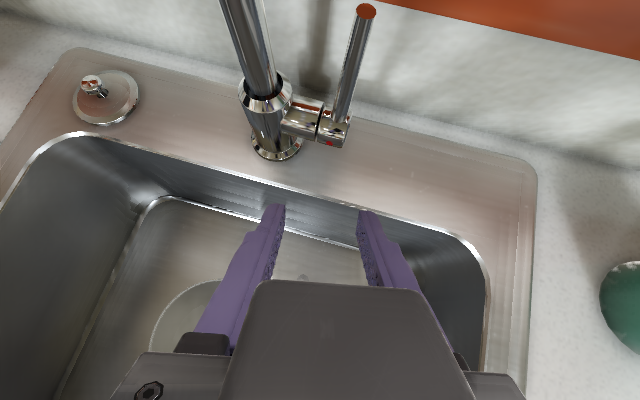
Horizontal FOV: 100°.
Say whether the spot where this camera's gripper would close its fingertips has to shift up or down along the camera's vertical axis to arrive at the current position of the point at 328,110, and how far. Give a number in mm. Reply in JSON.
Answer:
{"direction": "up", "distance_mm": 84}

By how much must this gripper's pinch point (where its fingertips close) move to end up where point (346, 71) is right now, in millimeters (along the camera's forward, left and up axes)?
(-8, -15, 89)

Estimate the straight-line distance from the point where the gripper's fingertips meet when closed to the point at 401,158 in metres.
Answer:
0.15

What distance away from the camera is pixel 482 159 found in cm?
27.7

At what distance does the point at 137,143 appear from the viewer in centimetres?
27.6

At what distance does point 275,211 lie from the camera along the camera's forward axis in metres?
0.15

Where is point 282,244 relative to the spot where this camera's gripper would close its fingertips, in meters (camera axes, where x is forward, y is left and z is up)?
(0.253, 0.060, -0.058)

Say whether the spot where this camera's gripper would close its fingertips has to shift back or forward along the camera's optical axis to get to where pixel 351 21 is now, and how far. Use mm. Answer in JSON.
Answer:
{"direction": "forward", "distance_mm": 43}

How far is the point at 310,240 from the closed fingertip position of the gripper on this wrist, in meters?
0.26

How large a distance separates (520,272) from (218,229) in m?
0.39

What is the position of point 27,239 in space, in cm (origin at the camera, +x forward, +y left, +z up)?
(28.4, 31.0, -4.2)

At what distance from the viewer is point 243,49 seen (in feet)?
0.52

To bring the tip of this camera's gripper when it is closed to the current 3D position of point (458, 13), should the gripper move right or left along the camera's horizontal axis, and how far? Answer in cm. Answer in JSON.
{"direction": "right", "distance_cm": 8.4}

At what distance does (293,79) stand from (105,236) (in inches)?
13.28

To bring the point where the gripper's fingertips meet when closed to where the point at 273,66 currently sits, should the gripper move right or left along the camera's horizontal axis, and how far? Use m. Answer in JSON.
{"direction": "left", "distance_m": 0.032}

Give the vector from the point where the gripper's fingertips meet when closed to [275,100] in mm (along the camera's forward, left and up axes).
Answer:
(31, 34, 86)

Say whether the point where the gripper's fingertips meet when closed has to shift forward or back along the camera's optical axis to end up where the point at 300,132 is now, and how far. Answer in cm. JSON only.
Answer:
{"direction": "forward", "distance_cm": 5.4}

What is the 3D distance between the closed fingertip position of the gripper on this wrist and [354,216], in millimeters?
126

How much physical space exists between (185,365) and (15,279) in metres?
0.38

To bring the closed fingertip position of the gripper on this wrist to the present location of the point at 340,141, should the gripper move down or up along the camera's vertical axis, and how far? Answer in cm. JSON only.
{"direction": "up", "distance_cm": 6.0}
